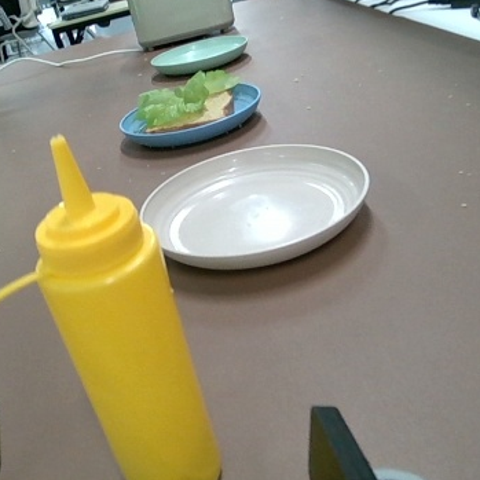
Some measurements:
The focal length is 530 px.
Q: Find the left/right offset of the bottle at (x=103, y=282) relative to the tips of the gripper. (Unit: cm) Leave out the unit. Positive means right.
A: -2.0
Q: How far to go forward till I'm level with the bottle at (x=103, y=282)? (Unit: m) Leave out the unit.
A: 0.022
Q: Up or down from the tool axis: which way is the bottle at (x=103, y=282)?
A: up
